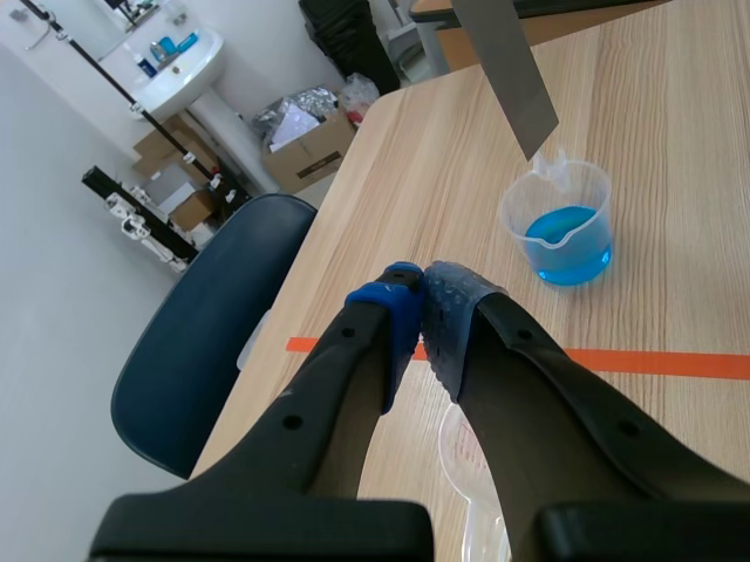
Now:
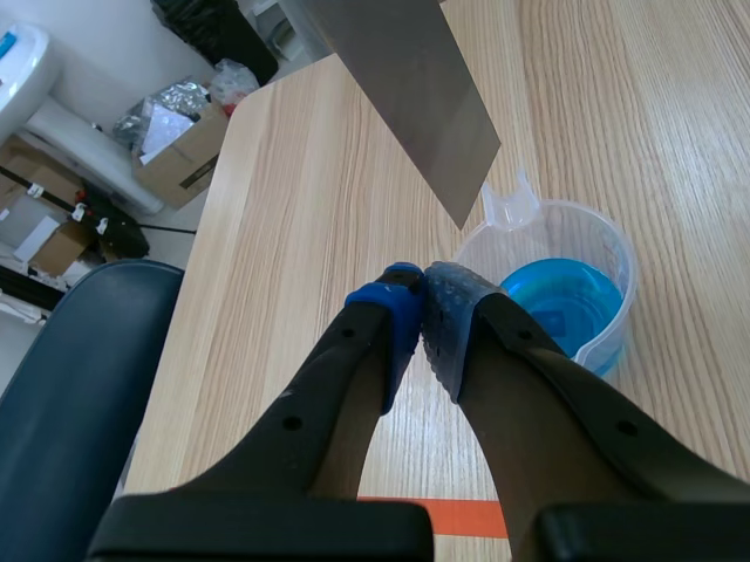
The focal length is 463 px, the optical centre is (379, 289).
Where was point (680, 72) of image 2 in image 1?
[699, 104]
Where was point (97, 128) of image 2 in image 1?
[240, 117]
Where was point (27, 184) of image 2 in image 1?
[184, 151]
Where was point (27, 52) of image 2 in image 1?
[205, 50]
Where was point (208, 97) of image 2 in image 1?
[335, 103]
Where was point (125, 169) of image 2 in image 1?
[256, 154]
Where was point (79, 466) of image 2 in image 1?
[225, 324]
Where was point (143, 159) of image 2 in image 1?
[272, 148]
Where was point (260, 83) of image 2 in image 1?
[381, 98]
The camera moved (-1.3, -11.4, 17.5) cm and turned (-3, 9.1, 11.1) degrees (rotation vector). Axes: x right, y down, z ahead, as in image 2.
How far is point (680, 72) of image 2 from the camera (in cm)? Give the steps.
In image 1: (699, 104)
Lens distortion: small
With the camera's turn undone = (699, 104) rotated by (3, -9.1, -11.1) degrees = (567, 44)
Shift in x = 567 − 680 = -113 px
Pixels from centre = 567 − 379 = 188 px
Depth = (focal length × move right − pixels from centre × move ahead) / shift = (463 × (-1.3) − 188 × 17.5) / (-113) = (-601.9 − 3290) / (-113) = -3891.9 / (-113) = 34.4 cm
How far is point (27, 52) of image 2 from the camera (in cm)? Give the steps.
In image 1: (205, 50)
Lens distortion: small
With the camera's turn undone = (205, 50) rotated by (3, -9.1, -11.1) degrees = (56, 46)
Shift in x = 56 − 27 = 29 px
Pixels from centre = 56 − 379 = -323 px
Depth = (focal length × move right − pixels from centre × move ahead) / shift = (463 × (-1.3) − (-323) × 17.5) / 29 = (-601.9 − (-5652.5)) / 29 = 5050.6 / 29 = 174.2 cm
